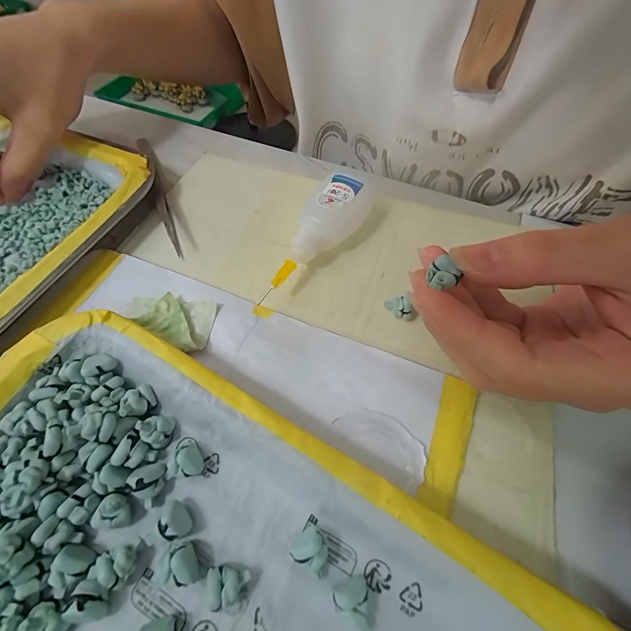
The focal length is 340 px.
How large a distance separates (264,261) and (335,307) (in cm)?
5.2

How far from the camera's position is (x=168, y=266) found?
19.4 centimetres

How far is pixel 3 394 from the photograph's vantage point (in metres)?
0.135

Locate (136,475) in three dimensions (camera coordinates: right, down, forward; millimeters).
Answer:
(-65, 58, 123)

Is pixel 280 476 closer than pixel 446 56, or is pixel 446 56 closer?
pixel 280 476

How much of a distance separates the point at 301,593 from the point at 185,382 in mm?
84

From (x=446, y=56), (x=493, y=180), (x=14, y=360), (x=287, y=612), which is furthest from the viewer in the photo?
(x=493, y=180)

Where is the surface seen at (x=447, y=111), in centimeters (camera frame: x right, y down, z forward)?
(7.5, -11.6, 19.3)

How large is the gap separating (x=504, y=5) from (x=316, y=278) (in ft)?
0.499

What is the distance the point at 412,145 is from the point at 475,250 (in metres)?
0.135

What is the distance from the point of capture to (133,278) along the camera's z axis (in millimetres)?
184

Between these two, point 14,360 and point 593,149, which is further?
point 593,149

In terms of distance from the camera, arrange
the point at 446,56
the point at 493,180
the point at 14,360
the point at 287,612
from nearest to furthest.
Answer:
the point at 287,612
the point at 14,360
the point at 446,56
the point at 493,180

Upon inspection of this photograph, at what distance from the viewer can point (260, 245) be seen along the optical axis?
0.679 ft

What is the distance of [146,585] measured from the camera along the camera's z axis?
0.384ft

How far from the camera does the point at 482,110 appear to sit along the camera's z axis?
18.3cm

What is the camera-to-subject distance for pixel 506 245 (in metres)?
0.115

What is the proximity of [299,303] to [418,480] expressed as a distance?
0.331ft

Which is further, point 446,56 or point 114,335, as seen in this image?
point 446,56

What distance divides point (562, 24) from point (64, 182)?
0.287 m

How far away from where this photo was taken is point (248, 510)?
0.126 metres

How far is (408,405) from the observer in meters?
0.149

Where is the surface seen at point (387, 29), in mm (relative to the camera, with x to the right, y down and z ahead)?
(41, -162, 192)
